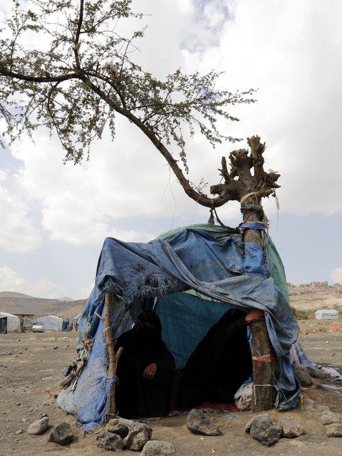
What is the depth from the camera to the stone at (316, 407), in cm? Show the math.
Edge pixels: (300, 401), (329, 410)
Real size parallel to the image plane ~ 37.0 cm
Size in the image = sqrt((329 - 300)**2 + (410 - 401)**2) = 30 px
Focal length ~ 390 px
Distance = focal length * real size / size in the image = 390 * 37.0 / 30 = 481.0 cm
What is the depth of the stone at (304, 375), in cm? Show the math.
Edge pixels: (299, 364), (306, 387)
Real size parallel to the image plane ~ 36.4 cm
Size in the image = sqrt((306 - 299)**2 + (387 - 364)**2) = 24 px
Distance = focal length * real size / size in the image = 390 * 36.4 / 24 = 591.5 cm
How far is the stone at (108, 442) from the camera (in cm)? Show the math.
Edge pixels: (96, 437), (123, 444)
Real size parallel to the image plane ~ 27.6 cm
Size in the image = sqrt((123 - 96)**2 + (444 - 437)**2) = 28 px
Distance = focal length * real size / size in the image = 390 * 27.6 / 28 = 384.4 cm
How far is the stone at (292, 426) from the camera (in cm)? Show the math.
Edge pixels: (281, 428), (303, 428)
Real size parallel to the image plane ~ 23.5 cm
Size in the image = 303 - 281 = 22 px
Distance = focal length * real size / size in the image = 390 * 23.5 / 22 = 416.6 cm
